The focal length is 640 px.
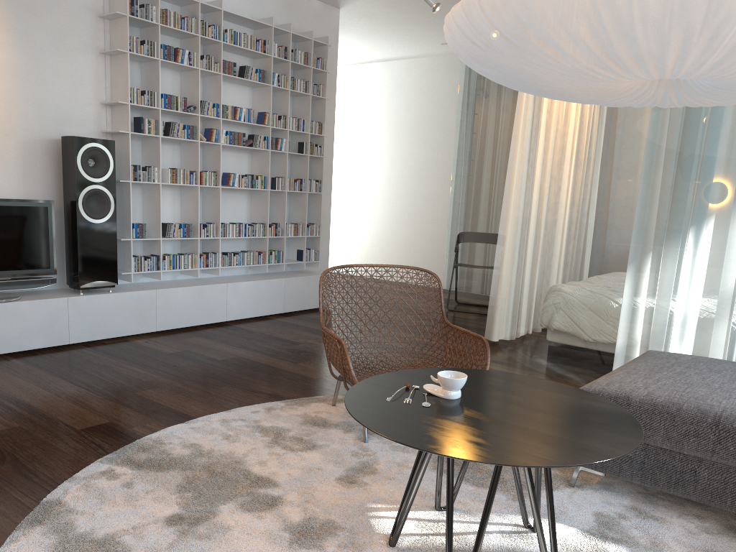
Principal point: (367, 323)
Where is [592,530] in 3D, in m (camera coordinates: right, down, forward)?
(0.75, 0.69, 2.11)

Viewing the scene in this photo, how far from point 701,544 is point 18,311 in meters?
3.72

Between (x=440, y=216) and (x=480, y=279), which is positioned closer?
(x=480, y=279)

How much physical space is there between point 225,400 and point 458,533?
1.60 metres

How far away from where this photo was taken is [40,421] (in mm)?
2823

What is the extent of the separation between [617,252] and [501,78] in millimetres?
1503

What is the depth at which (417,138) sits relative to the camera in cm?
786

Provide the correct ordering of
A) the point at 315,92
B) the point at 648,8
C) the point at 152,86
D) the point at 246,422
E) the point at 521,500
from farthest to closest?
the point at 315,92 > the point at 152,86 > the point at 246,422 > the point at 521,500 > the point at 648,8

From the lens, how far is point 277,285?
547 centimetres

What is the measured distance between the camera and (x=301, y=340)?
4676 millimetres

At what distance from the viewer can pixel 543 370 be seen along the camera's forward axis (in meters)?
3.69

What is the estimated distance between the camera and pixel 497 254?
149 inches

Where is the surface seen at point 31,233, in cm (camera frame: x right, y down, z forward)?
(-210, -56, 397)

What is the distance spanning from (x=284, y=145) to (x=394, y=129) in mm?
2918

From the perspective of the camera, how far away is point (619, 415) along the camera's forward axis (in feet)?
6.10

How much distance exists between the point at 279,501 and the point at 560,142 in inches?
96.5

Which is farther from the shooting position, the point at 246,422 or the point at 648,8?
the point at 246,422

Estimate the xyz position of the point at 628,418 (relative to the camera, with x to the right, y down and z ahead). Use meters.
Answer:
(0.75, 0.27, 1.83)

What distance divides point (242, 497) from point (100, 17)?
3620 mm

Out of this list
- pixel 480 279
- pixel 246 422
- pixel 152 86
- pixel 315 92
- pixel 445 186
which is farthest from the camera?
pixel 445 186

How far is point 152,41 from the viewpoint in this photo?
4.43m

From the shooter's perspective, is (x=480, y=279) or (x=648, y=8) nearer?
(x=648, y=8)

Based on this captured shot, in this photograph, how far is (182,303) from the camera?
4734mm
